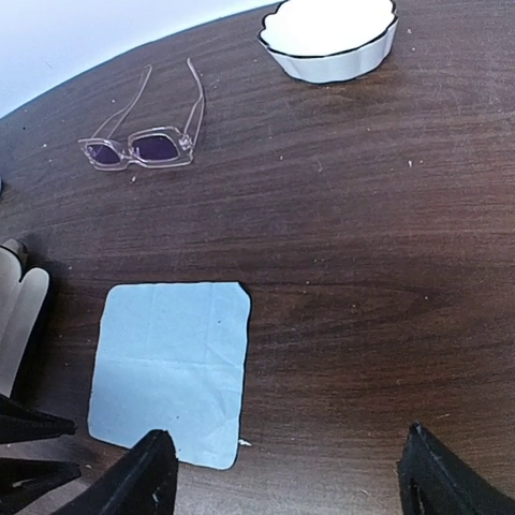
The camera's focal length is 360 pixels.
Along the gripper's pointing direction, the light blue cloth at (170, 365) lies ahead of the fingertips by 0.137 m.
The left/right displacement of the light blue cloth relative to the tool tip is 0.085 m to the left.
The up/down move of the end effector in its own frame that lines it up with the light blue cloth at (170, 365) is 0.090 m down.
